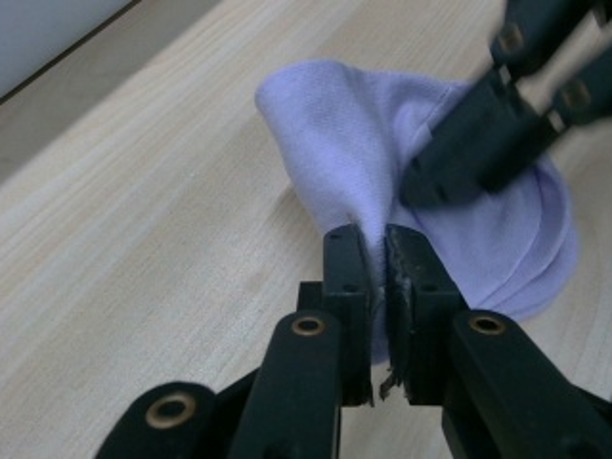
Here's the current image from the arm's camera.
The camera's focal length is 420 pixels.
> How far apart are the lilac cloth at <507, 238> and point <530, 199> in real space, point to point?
18 mm.
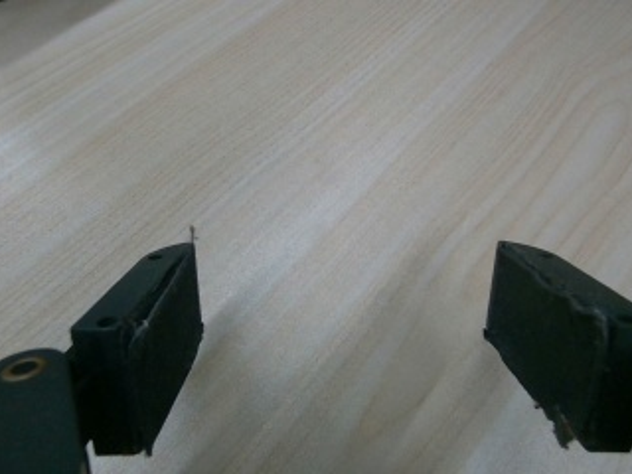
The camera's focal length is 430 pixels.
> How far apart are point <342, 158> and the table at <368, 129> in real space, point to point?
16 mm.
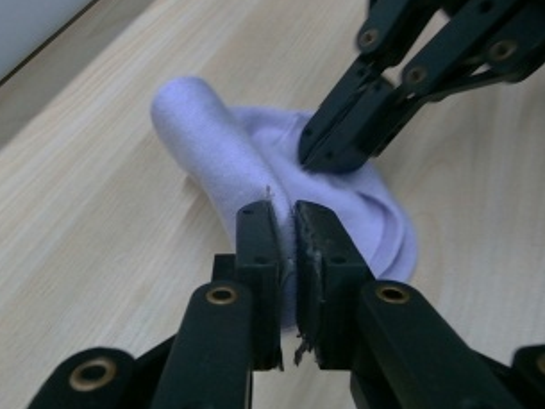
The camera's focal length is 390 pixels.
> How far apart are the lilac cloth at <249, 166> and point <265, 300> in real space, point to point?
37 mm.
